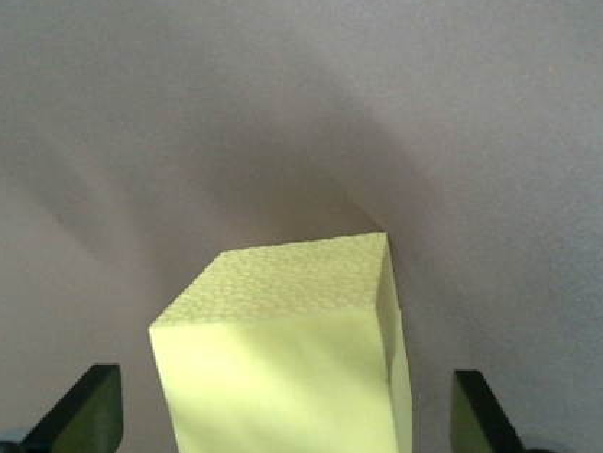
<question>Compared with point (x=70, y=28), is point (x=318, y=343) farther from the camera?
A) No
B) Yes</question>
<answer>A) No</answer>
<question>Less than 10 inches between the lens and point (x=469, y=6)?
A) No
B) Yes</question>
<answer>B) Yes</answer>
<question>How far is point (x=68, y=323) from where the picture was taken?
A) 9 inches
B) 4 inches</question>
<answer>A) 9 inches</answer>
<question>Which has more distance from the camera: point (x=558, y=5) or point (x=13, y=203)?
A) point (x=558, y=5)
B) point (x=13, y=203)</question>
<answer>B) point (x=13, y=203)</answer>
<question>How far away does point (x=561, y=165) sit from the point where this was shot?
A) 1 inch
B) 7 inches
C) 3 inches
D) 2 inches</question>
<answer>B) 7 inches</answer>
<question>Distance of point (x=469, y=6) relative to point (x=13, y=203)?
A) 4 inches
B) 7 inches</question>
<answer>B) 7 inches</answer>
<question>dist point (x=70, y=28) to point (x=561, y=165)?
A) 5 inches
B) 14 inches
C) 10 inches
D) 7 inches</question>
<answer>D) 7 inches</answer>
